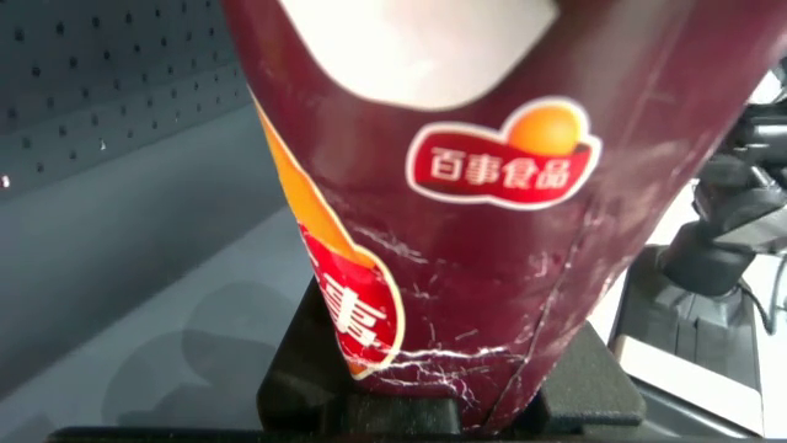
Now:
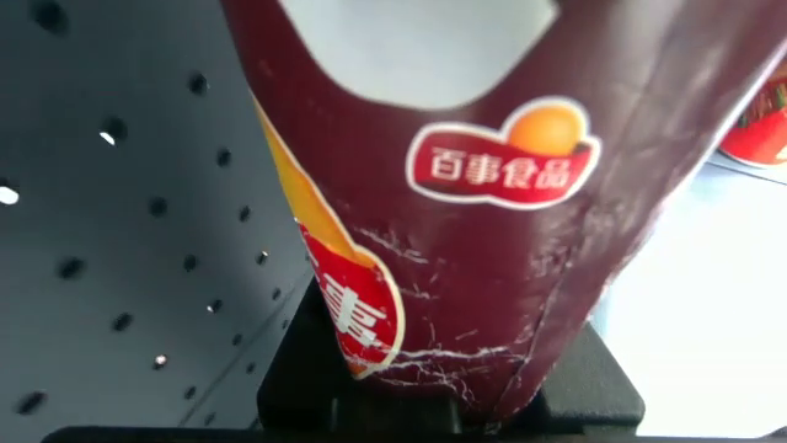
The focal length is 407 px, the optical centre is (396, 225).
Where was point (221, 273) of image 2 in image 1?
[142, 32]
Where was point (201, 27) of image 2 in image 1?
out of view
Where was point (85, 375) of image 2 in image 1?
[81, 29]
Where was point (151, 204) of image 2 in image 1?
out of view
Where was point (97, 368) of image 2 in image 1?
[85, 30]
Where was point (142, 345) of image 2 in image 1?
[103, 35]
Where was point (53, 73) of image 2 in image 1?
out of view
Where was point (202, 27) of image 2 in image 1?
out of view
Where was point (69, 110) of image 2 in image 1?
out of view
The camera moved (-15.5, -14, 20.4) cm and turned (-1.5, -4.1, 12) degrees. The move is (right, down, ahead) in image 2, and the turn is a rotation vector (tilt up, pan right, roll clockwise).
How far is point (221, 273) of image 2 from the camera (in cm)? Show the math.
Same point in image 1: (142, 32)
Lens distortion: small
Without the rotation = (142, 32) rotated by (1.5, 4.1, -12) degrees = (144, 80)
Parallax in y = 80 − 273 = -193 px
Pixels from centre = 80 − 225 = -145 px
Depth = (focal length × move down − pixels from centre × move ahead) / parallax = (407 × (-14) − (-145) × 20.4) / (-193) = (-5698 − (-2958)) / (-193) = -2740 / (-193) = 14.2 cm
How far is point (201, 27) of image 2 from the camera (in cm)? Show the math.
Same point in image 1: out of view, so can't triangulate
Depth ≈ 10.5 cm
